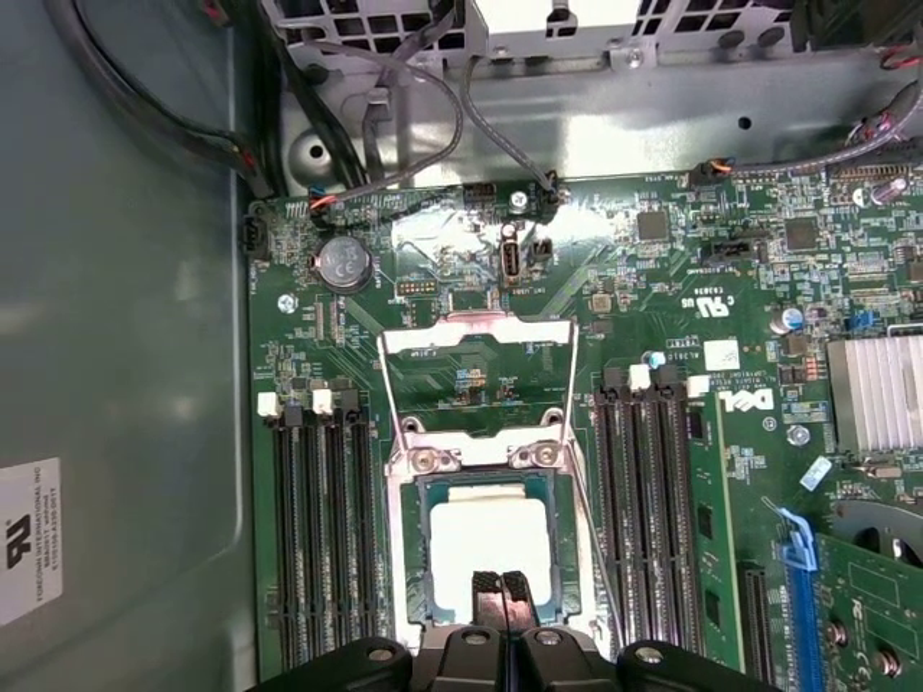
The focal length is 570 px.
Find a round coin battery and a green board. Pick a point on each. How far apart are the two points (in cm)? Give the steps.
Round coin battery: at (342, 263), depth ≈ 22.2 cm
Green board: at (677, 276), depth ≈ 22.4 cm
Difference in the image plane ≈ 13.1 cm
Depth difference = 22.4 - 22.2 = 0.2 cm
Total distance = √(difference in the image plane² + depth difference²) = √(13.1² + 0.2²) = 13.1 cm
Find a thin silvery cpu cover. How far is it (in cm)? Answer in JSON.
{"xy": [489, 456], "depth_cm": 21.4}
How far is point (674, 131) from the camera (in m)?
0.243
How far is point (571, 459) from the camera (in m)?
0.213
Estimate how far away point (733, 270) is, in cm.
22.4
